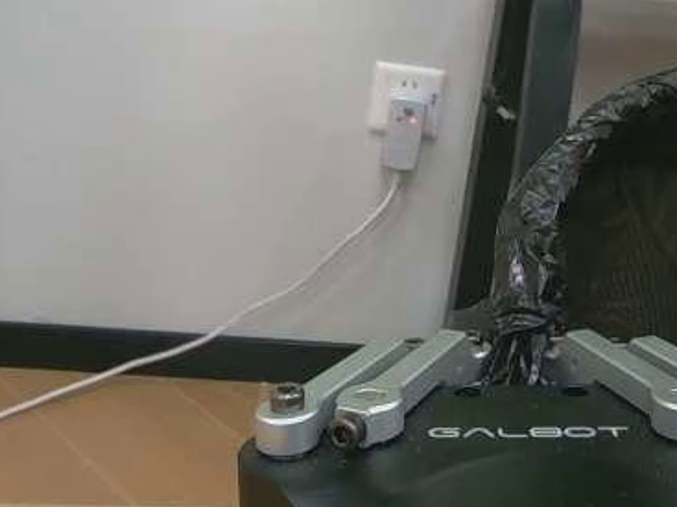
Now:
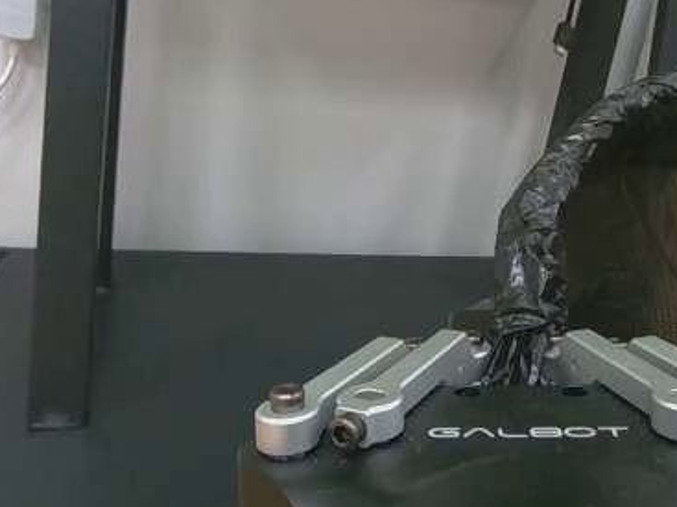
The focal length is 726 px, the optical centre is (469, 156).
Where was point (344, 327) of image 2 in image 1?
out of view
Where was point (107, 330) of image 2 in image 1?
hidden
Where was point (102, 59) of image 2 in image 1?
hidden
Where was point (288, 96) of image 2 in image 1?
hidden
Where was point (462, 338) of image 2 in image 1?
on the gripper
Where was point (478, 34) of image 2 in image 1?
out of view
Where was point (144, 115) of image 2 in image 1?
hidden
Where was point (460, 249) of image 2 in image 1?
out of view
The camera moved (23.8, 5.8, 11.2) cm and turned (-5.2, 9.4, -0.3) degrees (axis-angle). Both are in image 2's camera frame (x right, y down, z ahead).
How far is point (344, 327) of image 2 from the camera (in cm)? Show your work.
Match in image 1: out of view, so can't triangulate
Depth ≈ 76.6 cm
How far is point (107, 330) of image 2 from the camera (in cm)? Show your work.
Match in image 1: hidden, so can't triangulate
Depth ≈ 67.7 cm
